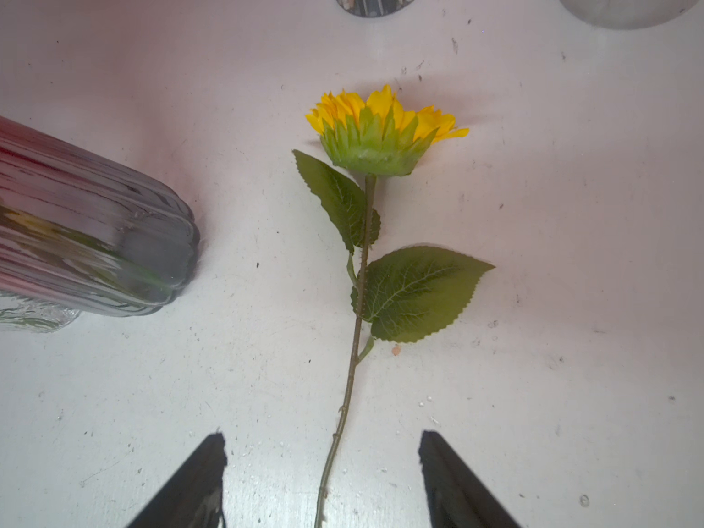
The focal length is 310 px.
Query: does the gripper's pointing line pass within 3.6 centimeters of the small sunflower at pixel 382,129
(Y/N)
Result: N
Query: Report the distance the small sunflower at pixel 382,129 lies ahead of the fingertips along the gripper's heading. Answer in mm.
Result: About 131 millimeters.
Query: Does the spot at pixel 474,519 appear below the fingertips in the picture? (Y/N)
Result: Y.
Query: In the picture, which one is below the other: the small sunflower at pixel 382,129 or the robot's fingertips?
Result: The robot's fingertips.
